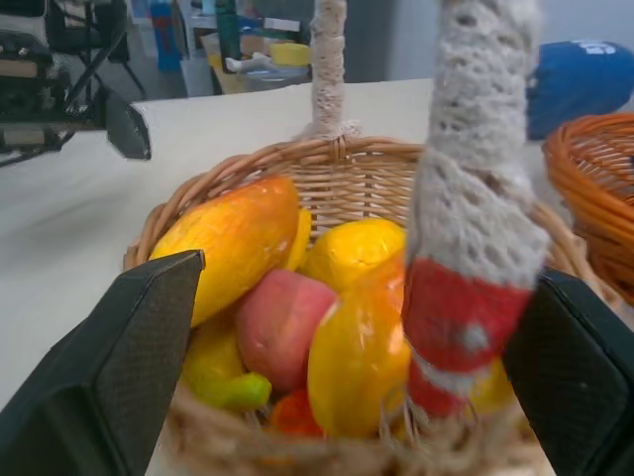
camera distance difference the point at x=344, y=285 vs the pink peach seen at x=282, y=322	4.4 cm.
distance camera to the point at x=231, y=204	18.3 cm.
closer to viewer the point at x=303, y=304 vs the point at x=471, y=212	The point at x=471, y=212.
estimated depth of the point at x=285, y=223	19.7 cm.
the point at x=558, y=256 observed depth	17.3 cm.
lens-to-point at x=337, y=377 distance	13.4 cm.
